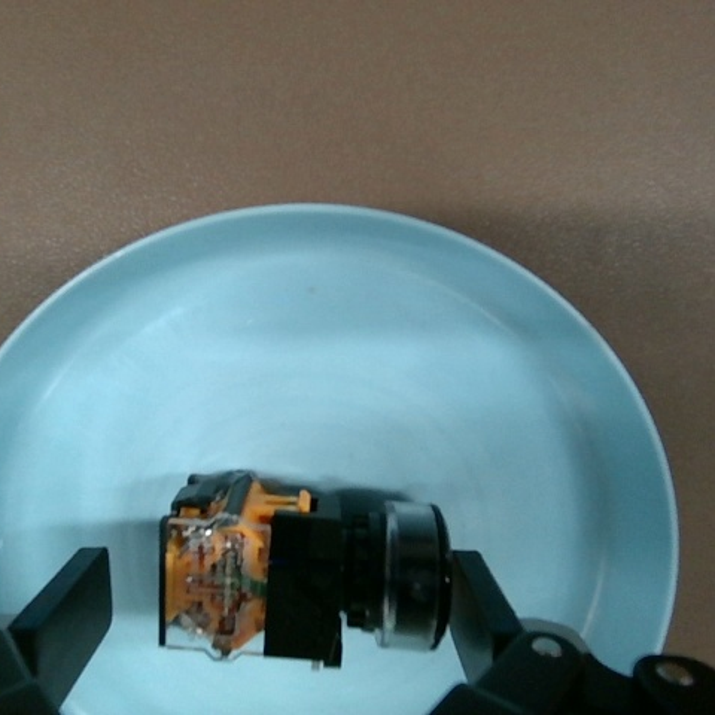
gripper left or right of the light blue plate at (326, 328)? left
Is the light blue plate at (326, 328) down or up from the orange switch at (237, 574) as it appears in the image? up
